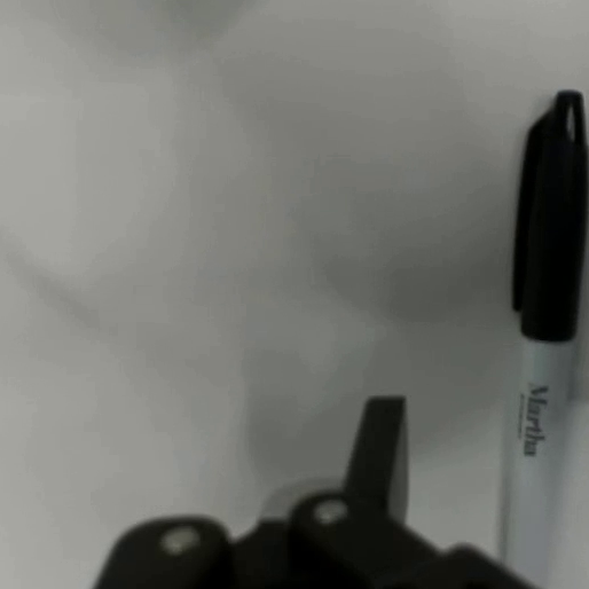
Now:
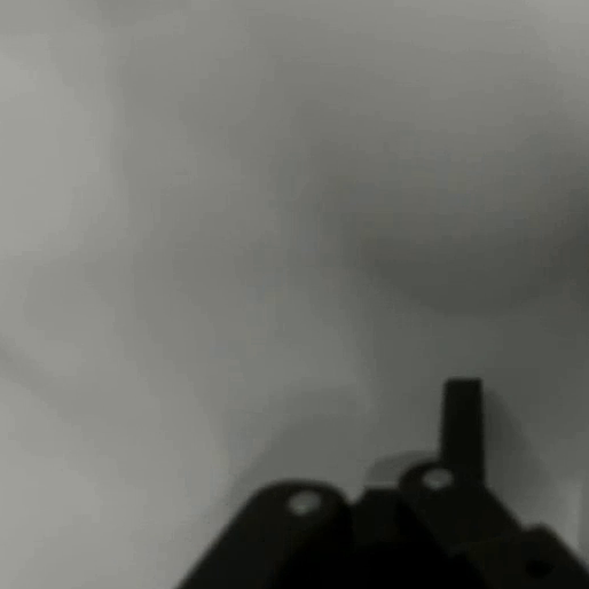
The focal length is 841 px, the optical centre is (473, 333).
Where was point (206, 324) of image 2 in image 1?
[190, 320]
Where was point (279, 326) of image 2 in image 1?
[249, 323]
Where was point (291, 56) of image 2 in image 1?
[262, 107]
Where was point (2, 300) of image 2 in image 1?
[24, 297]
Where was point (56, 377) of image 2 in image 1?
[66, 361]
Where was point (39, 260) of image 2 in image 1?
[55, 265]
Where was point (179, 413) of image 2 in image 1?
[166, 392]
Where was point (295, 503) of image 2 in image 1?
on the gripper
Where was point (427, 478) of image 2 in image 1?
on the gripper
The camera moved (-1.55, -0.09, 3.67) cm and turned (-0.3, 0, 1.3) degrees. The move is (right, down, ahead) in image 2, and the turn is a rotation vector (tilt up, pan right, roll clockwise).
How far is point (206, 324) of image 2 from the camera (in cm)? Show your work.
In image 1: (190, 320)
Lens distortion: small
Without the rotation = (190, 320) rotated by (0.3, 0, -1.3) degrees = (190, 322)
Disparity in x = 190 - 206 = -16 px
Pixels from centre = 190 - 473 = -283 px
Depth = (focal length × move right - pixels from centre × move ahead) / disparity = (841 × (-1.55) - (-283) × 3.67) / (-16) = (-1303.55 - (-1038.61)) / (-16) = -264.94 / (-16) = 16.6 cm
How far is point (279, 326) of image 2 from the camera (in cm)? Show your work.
In image 1: (249, 323)
Lens distortion: small
Without the rotation = (249, 323) rotated by (0.3, 0, -1.3) degrees = (249, 324)
Disparity in x = 249 - 279 = -30 px
Pixels from centre = 249 - 473 = -224 px
Depth = (focal length × move right - pixels from centre × move ahead) / disparity = (841 × (-1.55) - (-224) × 3.67) / (-30) = (-1303.55 - (-822.08)) / (-30) = -481.47 / (-30) = 16.0 cm
